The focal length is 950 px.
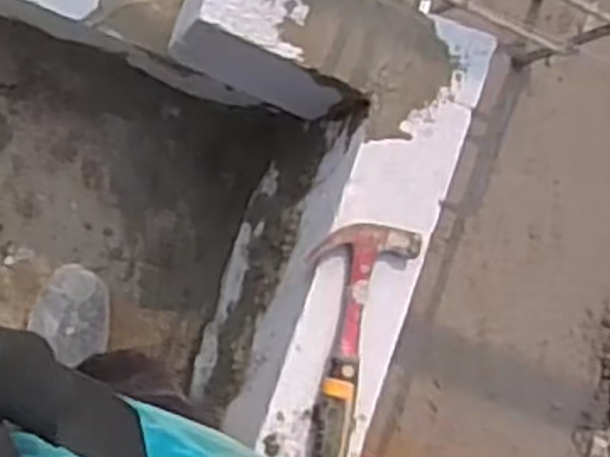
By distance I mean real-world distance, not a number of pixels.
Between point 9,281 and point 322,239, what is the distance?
47.7 cm

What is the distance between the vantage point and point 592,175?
1.338 metres

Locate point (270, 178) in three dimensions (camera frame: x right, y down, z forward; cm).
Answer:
(-4.6, -6.0, 113.6)

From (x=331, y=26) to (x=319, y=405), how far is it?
34.1 centimetres

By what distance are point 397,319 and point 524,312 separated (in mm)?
488

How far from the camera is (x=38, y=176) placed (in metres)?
1.169

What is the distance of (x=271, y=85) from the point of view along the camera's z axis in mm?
1031

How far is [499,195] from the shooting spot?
132.2cm

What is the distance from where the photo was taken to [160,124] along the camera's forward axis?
119.4cm

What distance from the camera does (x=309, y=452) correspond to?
873 millimetres

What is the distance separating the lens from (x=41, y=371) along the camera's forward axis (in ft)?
1.058

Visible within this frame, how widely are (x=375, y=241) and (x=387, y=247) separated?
13 millimetres

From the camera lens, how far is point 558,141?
1331 millimetres

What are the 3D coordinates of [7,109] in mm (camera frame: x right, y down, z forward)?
(-374, -149, 1149)

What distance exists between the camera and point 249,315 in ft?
3.341

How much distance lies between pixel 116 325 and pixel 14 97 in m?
0.314

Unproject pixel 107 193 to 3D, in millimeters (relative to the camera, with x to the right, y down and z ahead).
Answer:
(-254, -44, 1192)

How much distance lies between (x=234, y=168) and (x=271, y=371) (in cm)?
37.5
